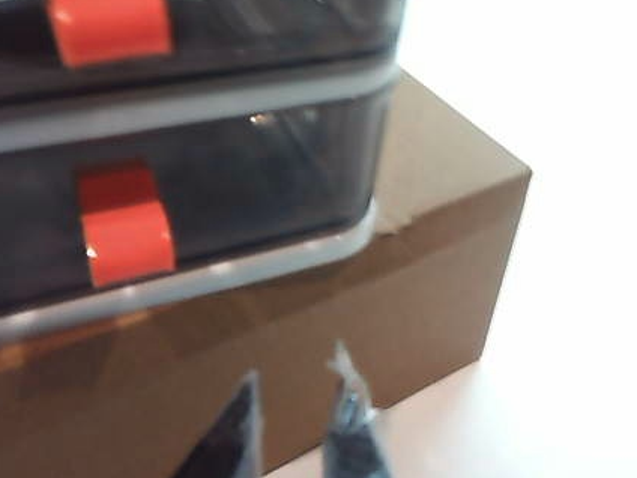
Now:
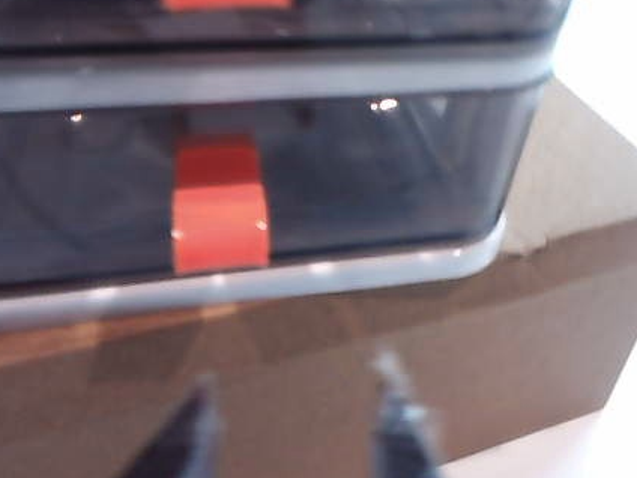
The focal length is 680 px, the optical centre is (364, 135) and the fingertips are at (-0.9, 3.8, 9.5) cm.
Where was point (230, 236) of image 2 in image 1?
[140, 250]
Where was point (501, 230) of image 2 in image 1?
[372, 215]
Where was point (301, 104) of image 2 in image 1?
[187, 127]
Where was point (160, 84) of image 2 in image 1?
[62, 127]
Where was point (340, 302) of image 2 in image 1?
[241, 295]
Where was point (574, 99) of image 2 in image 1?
[424, 94]
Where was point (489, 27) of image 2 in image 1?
[341, 48]
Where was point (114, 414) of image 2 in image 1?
[46, 425]
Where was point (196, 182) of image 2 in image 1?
[101, 206]
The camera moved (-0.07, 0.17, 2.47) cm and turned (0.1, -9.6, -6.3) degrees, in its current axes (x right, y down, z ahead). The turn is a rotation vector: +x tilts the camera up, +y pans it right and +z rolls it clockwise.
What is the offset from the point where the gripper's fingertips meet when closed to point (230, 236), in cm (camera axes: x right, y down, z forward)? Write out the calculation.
In image 1: (140, 250)
Lens distortion: small, but the parallax is too slight for a reliable depth
Depth by eye ≈ 11.9 cm
Right of the camera = (x - centre x) × depth / focal length = (230 - 364) × 11.9 / 680 = -2.3 cm
Down from the camera = (y - centre y) × depth / focal length = (236 - 135) × 11.9 / 680 = 1.8 cm
From the fingertips = (right, down, depth) - fingertips = (-2.3, 1.8, 11.9) - (-0.9, 3.8, 9.5) = (-1.4, -2.0, 2.4) cm
Between the fingers? no
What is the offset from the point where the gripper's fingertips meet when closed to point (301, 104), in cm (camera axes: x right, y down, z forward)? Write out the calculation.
In image 1: (187, 127)
Lens distortion: small
Without the rotation = (187, 127) rotated by (-0.1, 9.6, 6.3) degrees = (306, 116)
Disparity in y = 116 - 104 = 12 px
Pixels from centre = 116 - 135 = -19 px
Depth = (focal length × move down - pixels from centre × move ahead) / disparity = (680 × 0.17 - (-19) × 2.47) / 12 = (115.6 - (-46.93)) / 12 = 162.53 / 12 = 13.5 cm
Right of the camera = (x - centre x) × depth / focal length = (301 - 364) × 13.5 / 680 = -1.3 cm
Down from the camera = (y - centre y) × depth / focal length = (104 - 135) × 13.5 / 680 = -0.6 cm
From the fingertips = (right, down, depth) - fingertips = (-1.3, -0.6, 13.5) - (-0.9, 3.8, 9.5) = (-0.4, -4.4, 4.0) cm
Between the fingers? no
